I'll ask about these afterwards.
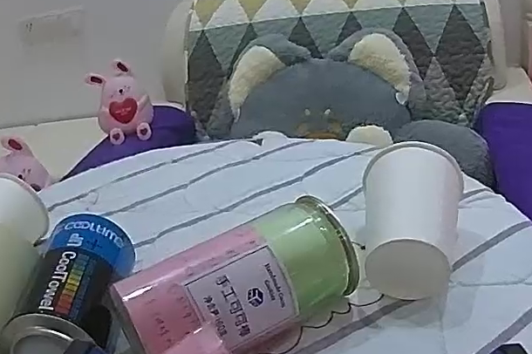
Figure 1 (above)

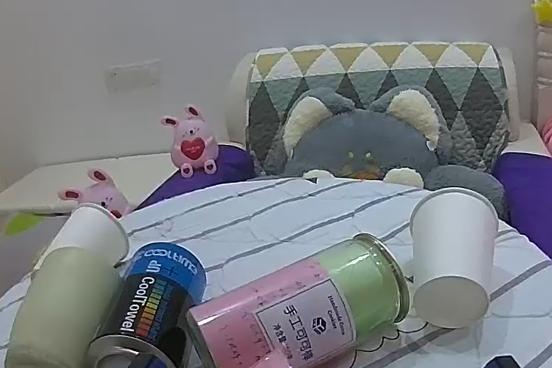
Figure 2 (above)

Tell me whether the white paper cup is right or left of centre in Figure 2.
right
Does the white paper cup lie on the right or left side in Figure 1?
right
